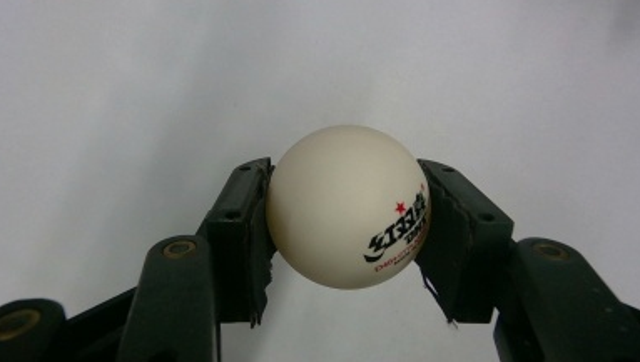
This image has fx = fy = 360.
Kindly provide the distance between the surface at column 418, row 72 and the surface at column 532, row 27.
As the crow flies, the surface at column 418, row 72 to the surface at column 532, row 27 is 6.8 cm.

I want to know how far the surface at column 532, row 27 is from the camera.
Relative to the camera, the surface at column 532, row 27 sits at a depth of 19.9 cm.

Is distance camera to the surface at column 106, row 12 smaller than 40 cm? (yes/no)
Yes

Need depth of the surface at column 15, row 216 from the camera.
The surface at column 15, row 216 lies at roughly 18.3 cm from the camera.

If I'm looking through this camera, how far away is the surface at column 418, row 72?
The camera is separated from the surface at column 418, row 72 by 19.5 cm.

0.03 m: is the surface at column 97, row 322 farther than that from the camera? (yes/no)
Yes

